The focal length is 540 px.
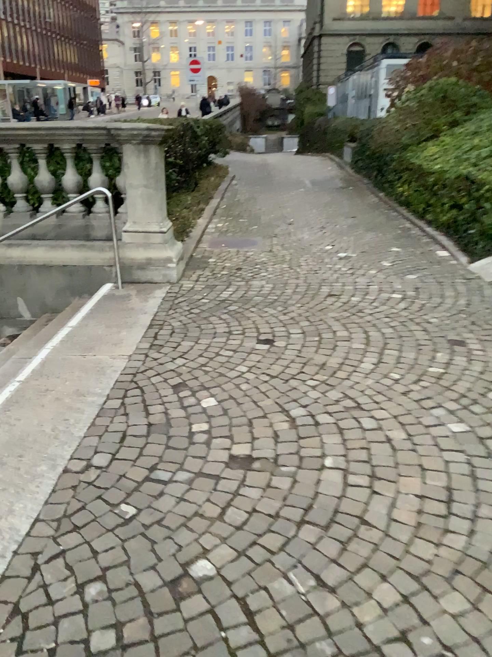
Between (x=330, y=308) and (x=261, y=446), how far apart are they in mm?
2101

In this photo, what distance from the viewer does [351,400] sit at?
306 centimetres

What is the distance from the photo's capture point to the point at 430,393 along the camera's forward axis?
3127 millimetres

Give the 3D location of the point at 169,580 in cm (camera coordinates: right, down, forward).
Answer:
(-26, 90, 188)

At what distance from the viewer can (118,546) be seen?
2037 millimetres

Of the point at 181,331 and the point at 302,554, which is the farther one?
the point at 181,331

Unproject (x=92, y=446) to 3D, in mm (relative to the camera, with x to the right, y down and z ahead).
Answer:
(-750, 614, 2660)

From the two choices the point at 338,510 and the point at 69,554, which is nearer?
the point at 69,554

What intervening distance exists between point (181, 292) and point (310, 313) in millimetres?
1221

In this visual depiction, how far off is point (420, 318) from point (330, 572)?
275cm

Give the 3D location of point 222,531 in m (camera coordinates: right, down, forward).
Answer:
(-0.09, 0.82, 2.11)

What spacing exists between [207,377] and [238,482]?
3.53 feet

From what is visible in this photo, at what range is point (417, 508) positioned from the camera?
2.19 metres

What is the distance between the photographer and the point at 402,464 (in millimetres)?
2477

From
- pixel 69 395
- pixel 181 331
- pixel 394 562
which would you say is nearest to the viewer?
pixel 394 562

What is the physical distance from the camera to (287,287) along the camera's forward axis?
4.99 metres

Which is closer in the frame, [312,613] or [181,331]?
[312,613]

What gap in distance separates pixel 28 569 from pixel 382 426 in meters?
1.75

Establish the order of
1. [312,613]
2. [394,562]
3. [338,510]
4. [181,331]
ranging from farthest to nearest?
[181,331]
[338,510]
[394,562]
[312,613]

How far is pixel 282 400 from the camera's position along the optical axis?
3.09 m

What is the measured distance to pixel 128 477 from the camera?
2436 mm

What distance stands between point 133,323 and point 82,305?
0.72 meters

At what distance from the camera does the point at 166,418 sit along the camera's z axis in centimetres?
292
